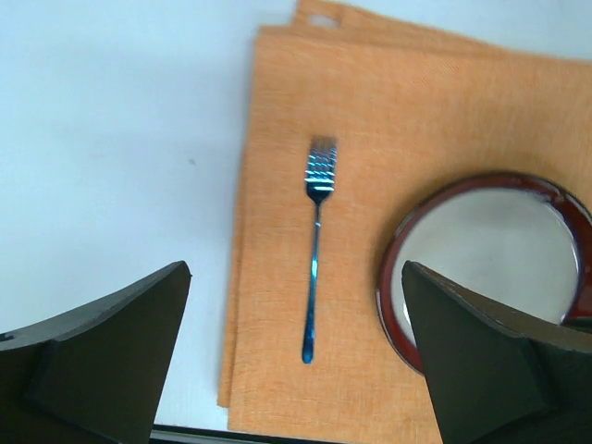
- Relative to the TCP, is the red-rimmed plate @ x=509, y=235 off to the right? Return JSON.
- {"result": true}
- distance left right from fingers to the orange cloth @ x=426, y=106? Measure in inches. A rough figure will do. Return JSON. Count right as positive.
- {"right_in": 4}
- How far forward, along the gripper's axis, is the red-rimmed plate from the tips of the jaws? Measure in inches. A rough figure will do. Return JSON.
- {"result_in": 5}
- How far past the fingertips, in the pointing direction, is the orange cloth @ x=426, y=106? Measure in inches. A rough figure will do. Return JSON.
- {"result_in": 7}
